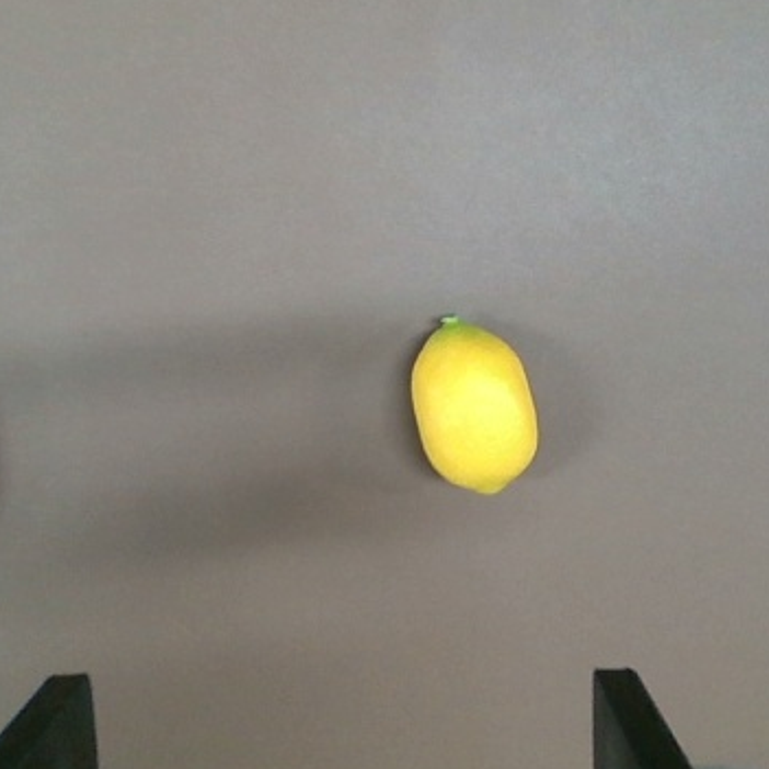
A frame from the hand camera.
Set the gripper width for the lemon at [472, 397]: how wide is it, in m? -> roughly 0.055m
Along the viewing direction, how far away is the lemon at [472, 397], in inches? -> roughly 15.7in
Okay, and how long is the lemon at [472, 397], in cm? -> roughly 9.0cm
